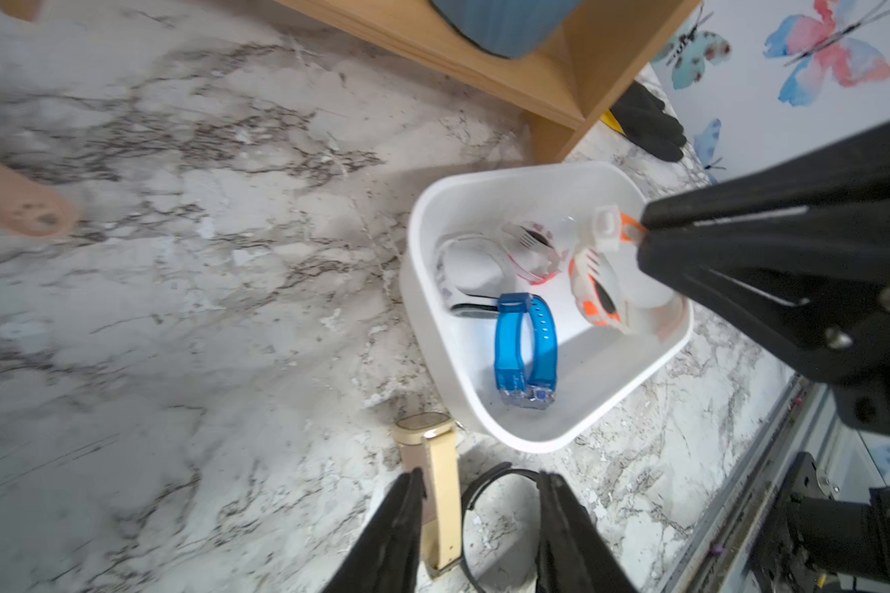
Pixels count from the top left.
The remaining forward travel before the fingers are even with the beige watch seen at (425, 436) is 6.7 centimetres.
The left-right offset of the translucent blue watch seen at (532, 394) with respect to the end effector is 3.5 centimetres right.
The depth of the translucent blue watch seen at (532, 394) is 22.1 centimetres.
The beige watch seen at (425, 436) lies to the gripper's left.
